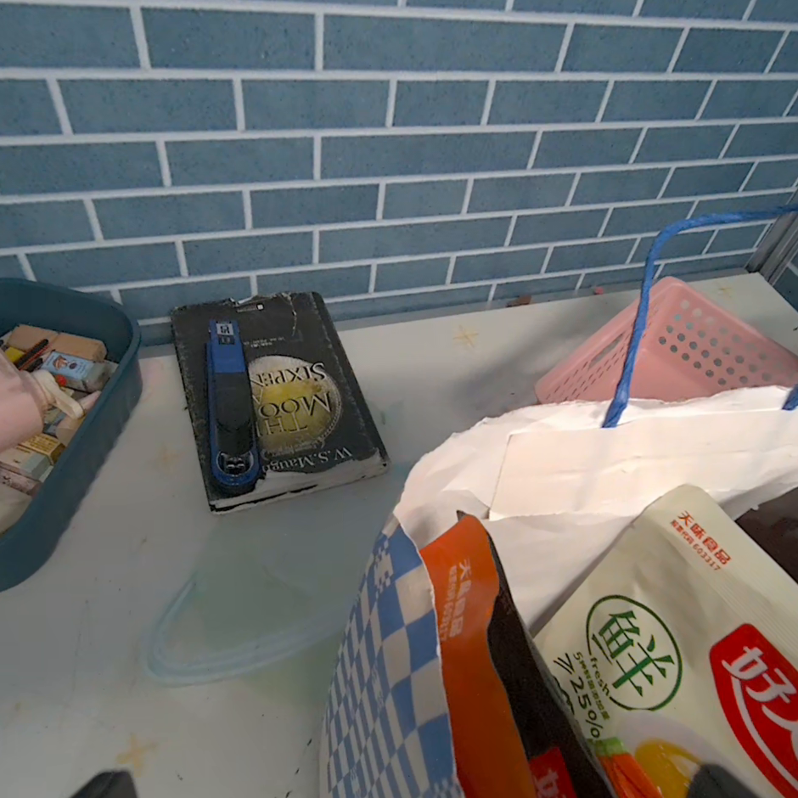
[request] What is the position of the black book in cm, measured from the camera along the axes x right, y down, z forward?
[reply] (-7.4, -0.2, 47.7)
